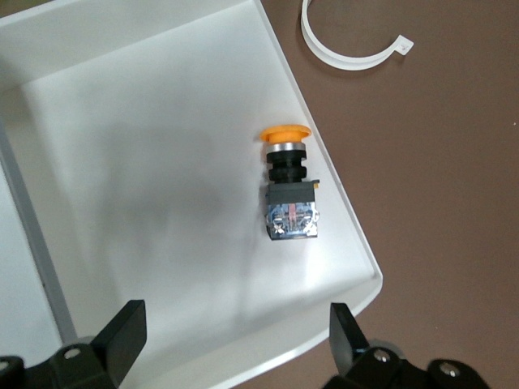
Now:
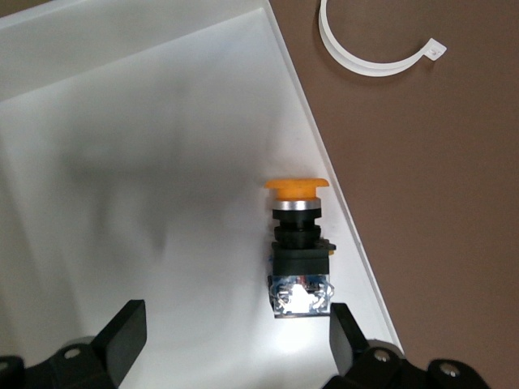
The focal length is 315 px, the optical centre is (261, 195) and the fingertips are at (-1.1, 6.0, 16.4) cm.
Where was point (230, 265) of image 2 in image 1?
[232, 207]
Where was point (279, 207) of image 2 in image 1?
[271, 150]
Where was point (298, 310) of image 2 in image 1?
[291, 233]
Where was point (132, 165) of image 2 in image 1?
[146, 128]
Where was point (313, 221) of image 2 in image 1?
[300, 162]
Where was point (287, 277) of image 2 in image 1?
[280, 206]
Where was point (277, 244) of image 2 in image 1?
[271, 183]
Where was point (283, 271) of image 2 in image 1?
[277, 201]
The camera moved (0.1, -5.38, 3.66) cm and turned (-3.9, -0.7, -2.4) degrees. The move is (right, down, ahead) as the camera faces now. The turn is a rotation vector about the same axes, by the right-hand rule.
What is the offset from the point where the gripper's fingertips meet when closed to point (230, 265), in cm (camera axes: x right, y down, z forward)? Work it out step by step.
In image 1: (232, 207)
Lens distortion: small
With the camera's turn undone = (232, 207) rotated by (3.9, 0.7, 2.4) degrees = (236, 184)
Parallax in y = 184 - 265 = -81 px
Pixels from centre = 184 - 195 = -11 px
Depth = (focal length * move down - pixels from centre * move ahead) / parallax = (315 * (-5.38) - (-11) * 3.66) / (-81) = (-1694.7 - (-40.26)) / (-81) = -1654.44 / (-81) = 20.4 cm
Right of the camera = (x - centre x) * depth / focal length = (230 - 261) * 20.4 / 315 = -2.0 cm
Down from the camera = (y - centre y) * depth / focal length = (265 - 195) * 20.4 / 315 = 4.5 cm
Offset = (right, down, depth) - fingertips = (-2.0, 4.5, 20.4) - (-1.1, 6.0, 16.4) = (-0.9, -1.5, 4.0) cm
Between the fingers? no
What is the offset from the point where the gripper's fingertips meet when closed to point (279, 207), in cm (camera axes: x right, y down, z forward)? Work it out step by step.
In image 1: (271, 150)
Lens distortion: small
With the camera's turn undone = (271, 150) rotated by (3.9, 0.7, 2.4) degrees = (277, 128)
Parallax in y = 128 - 207 = -79 px
Pixels from centre = 128 - 195 = -67 px
Depth = (focal length * move down - pixels from centre * move ahead) / parallax = (315 * (-5.38) - (-67) * 3.66) / (-79) = (-1694.7 - (-245.22)) / (-79) = -1449.48 / (-79) = 18.3 cm
Right of the camera = (x - centre x) * depth / focal length = (279 - 261) * 18.3 / 315 = 1.0 cm
Down from the camera = (y - centre y) * depth / focal length = (207 - 195) * 18.3 / 315 = 0.7 cm
Offset = (right, down, depth) - fingertips = (1.0, 0.7, 18.3) - (-1.1, 6.0, 16.4) = (2.1, -5.3, 1.9) cm
Between the fingers? no
